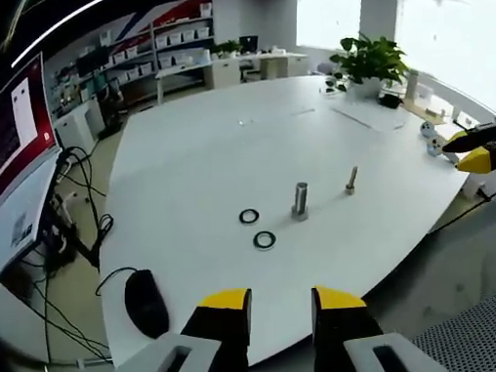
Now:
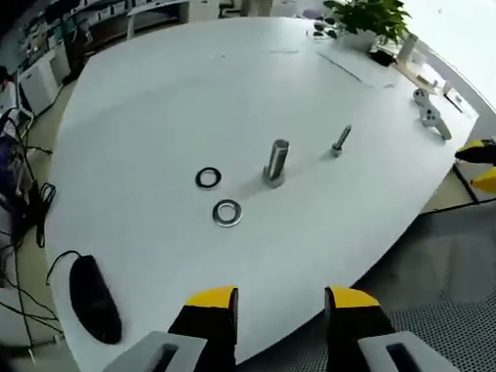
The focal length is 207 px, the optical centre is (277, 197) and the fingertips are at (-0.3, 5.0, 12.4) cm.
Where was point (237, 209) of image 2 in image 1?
[272, 238]
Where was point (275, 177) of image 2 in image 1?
[301, 212]
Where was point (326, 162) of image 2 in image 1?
[342, 200]
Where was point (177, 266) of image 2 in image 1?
[222, 279]
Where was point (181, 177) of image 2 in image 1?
[226, 216]
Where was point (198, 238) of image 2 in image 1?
[241, 259]
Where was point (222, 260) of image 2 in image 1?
[259, 275]
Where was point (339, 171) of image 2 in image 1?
[353, 206]
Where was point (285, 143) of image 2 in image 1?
[305, 184]
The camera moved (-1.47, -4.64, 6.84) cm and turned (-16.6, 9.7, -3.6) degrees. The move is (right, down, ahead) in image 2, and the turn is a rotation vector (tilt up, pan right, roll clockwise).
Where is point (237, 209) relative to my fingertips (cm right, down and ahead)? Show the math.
In image 1: (272, 238)
Lens distortion: small
Without the rotation = (272, 238) rotated by (16.6, -9.7, 3.6) degrees = (236, 176)
Shift in y = 176 - 209 = -33 px
Pixels from centre = 176 - 197 = -21 px
Depth = (focal length * move down - pixels from centre * move ahead) / shift = (207 * (-4.64) - (-21) * 6.84) / (-33) = (-960.48 - (-143.64)) / (-33) = -816.84 / (-33) = 24.8 cm
Right of the camera = (x - centre x) * depth / focal length = (237 - 277) * 24.8 / 207 = -4.8 cm
Down from the camera = (y - centre y) * depth / focal length = (209 - 197) * 24.8 / 207 = 1.4 cm
From the fingertips = (right, down, depth) - fingertips = (-4.8, 1.4, 24.8) - (-0.3, 5.0, 12.4) = (-4.5, -3.6, 12.4) cm
Is that point where the fingertips would close? no
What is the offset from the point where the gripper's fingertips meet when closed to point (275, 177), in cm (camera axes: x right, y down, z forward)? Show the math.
In image 1: (301, 212)
Lens distortion: small
Without the rotation = (301, 212) rotated by (16.6, -9.7, 3.6) degrees = (267, 152)
Shift in y = 152 - 177 = -25 px
Pixels from centre = 152 - 197 = -45 px
Depth = (focal length * move down - pixels from centre * move ahead) / shift = (207 * (-4.64) - (-45) * 6.84) / (-25) = (-960.48 - (-307.8)) / (-25) = -652.68 / (-25) = 26.1 cm
Right of the camera = (x - centre x) * depth / focal length = (275 - 277) * 26.1 / 207 = -0.3 cm
Down from the camera = (y - centre y) * depth / focal length = (177 - 197) * 26.1 / 207 = -2.5 cm
From the fingertips = (right, down, depth) - fingertips = (-0.3, -2.5, 26.1) - (-0.3, 5.0, 12.4) = (0.0, -7.5, 13.7) cm
Is that point where the fingertips would close? no
